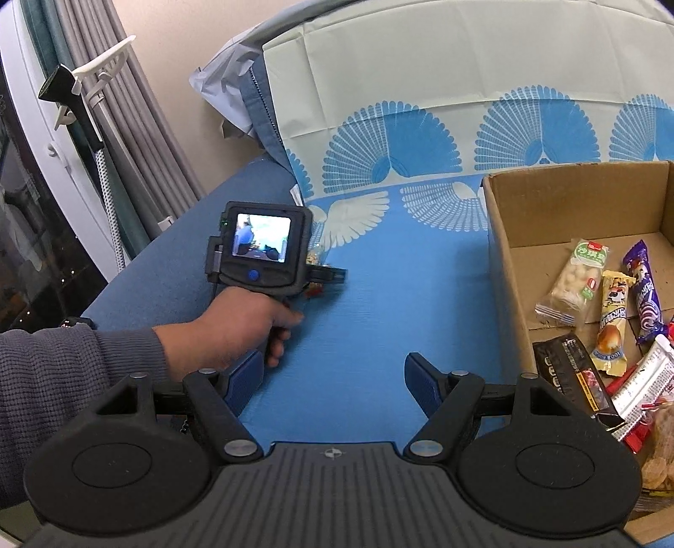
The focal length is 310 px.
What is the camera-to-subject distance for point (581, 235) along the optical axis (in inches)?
11.59

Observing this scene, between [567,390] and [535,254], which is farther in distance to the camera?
[535,254]

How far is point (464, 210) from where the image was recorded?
1.616ft

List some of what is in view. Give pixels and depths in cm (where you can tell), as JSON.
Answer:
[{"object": "yellow pack", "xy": [613, 321]}, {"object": "white rack", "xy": [104, 59], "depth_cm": 41.9}, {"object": "peanut bag", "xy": [314, 255]}, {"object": "cardboard box", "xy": [501, 236], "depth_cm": 21.1}, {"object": "purple pack", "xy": [645, 295]}, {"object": "green-white pack", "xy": [573, 278], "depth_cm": 23.5}]

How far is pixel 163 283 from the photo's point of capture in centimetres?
33.5

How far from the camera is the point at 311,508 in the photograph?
0.041 m

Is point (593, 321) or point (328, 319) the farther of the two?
point (328, 319)

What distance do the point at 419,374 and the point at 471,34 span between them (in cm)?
59.4

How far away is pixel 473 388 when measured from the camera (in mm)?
81

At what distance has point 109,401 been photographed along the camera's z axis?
0.221ft

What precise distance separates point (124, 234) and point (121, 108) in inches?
15.26

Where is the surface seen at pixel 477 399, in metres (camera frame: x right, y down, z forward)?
(0.040, 0.032, 0.075)

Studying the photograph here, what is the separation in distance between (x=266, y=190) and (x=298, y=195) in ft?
0.271

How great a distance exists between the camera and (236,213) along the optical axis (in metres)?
0.306

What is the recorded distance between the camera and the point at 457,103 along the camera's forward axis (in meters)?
0.468

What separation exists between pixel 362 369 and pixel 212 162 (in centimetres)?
85.5

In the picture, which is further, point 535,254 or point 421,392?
point 535,254

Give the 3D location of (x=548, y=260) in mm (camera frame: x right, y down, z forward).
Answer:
(249, -23, 301)
